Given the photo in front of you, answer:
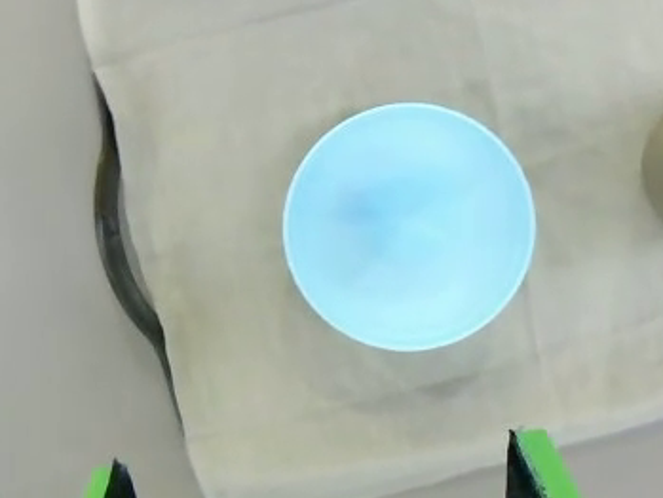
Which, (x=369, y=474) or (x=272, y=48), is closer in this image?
(x=272, y=48)

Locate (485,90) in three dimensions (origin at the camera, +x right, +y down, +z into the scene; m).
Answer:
(0.079, -0.082, 0.343)

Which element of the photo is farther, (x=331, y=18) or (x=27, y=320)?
(x=27, y=320)

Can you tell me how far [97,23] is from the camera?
0.329m

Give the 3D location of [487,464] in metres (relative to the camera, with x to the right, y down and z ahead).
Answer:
(0.092, 0.130, 0.392)

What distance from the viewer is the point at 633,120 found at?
1.116ft

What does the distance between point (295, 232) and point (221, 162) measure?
0.226 feet

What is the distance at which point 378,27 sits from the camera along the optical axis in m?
0.340

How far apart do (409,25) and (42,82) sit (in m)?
0.207

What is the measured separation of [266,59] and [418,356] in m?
0.176

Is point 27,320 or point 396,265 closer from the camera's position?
point 396,265

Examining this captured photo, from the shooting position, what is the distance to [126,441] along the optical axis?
1.311 ft

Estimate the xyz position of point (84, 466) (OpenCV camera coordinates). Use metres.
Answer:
(-0.158, 0.138, 0.406)

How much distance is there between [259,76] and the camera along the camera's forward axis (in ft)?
1.140

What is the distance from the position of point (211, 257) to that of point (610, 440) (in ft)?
0.849

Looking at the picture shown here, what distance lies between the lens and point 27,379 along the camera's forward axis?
39.7cm

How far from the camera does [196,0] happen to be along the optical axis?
33.4 centimetres

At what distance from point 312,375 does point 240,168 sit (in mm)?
117

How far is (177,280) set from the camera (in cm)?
36.5

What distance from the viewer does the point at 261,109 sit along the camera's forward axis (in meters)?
0.351

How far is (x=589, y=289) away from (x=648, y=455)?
0.403ft
